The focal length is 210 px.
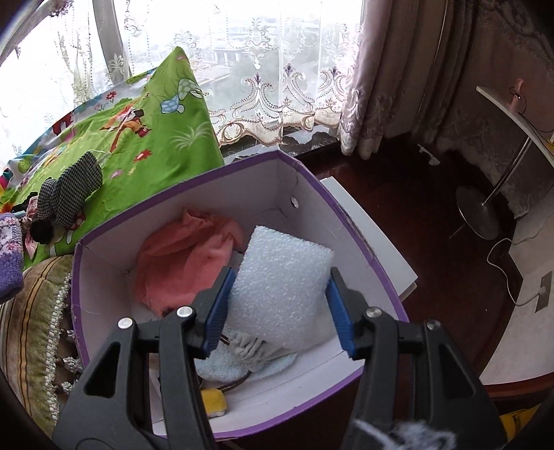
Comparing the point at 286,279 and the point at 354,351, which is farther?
the point at 286,279

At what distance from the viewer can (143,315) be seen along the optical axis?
23.6cm

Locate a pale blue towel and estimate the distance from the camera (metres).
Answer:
(225,367), 0.193 metres

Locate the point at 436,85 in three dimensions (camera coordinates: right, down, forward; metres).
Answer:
(0.959, -0.798, 0.859)

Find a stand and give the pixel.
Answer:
(484,207)

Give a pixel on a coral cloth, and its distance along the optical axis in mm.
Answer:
(183,256), 256 mm

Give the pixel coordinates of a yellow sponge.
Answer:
(214, 401)

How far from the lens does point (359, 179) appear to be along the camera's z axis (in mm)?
1076

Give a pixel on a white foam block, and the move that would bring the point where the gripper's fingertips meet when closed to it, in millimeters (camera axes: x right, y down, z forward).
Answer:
[280,287], offset (-1, 0, -24)

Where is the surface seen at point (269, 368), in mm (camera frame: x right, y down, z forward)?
(-12, 178, 201)

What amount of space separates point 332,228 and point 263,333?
15.0 centimetres

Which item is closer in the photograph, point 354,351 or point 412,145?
point 354,351

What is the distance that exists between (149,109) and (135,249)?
0.997ft

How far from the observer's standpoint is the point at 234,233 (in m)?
0.264

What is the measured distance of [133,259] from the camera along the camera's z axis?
0.857ft

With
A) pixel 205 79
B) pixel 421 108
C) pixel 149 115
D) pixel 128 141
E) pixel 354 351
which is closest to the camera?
pixel 354 351

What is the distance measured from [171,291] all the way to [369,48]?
94.1 centimetres

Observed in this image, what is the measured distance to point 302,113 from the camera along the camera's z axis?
3.235 feet

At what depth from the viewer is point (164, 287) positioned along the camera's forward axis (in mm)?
234

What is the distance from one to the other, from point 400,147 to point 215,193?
4.754ft

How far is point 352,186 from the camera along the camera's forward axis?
1.049 meters

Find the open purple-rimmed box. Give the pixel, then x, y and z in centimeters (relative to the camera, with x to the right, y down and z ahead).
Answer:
(287,162), at (0.9, -6.3, 25.1)

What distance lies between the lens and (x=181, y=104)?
0.296 meters
